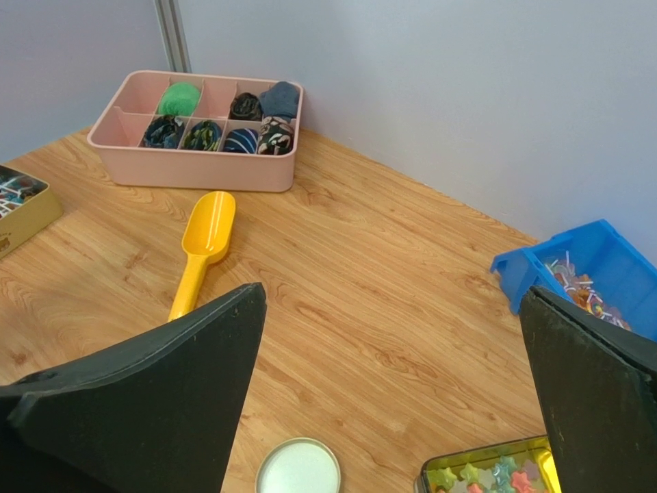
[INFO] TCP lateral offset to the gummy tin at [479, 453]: 0.094 m to the right
